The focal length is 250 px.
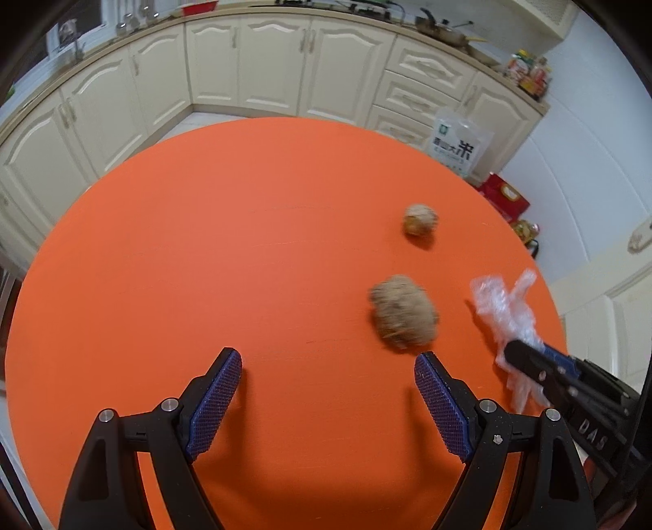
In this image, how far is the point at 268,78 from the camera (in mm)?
1116

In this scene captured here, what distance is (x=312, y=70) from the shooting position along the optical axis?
103.5 cm

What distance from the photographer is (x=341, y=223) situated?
21.8 cm

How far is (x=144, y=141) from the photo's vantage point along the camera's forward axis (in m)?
1.131

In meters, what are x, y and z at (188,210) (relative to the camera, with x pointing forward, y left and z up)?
(0.200, 0.124, 0.067)

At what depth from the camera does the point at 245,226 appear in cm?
20.2

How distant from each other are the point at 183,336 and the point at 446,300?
209mm

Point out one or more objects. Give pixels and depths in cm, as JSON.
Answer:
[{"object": "larger ball", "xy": [404, 312], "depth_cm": 16.4}, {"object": "round orange table", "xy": [204, 265], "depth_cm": 18.2}, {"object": "smaller ball", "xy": [421, 219], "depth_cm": 20.3}]

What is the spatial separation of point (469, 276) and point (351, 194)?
137 millimetres

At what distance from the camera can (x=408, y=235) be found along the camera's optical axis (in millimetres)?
226

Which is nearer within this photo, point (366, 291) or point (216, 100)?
point (366, 291)

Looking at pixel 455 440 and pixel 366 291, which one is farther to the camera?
pixel 366 291

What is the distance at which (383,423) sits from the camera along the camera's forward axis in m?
0.157

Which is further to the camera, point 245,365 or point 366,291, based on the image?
point 366,291

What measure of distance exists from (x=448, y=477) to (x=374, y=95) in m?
1.504

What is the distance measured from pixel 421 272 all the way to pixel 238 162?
0.684 feet

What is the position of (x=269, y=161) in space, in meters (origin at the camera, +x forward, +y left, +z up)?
(0.239, 0.061, 0.128)

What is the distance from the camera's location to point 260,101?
128.4 centimetres
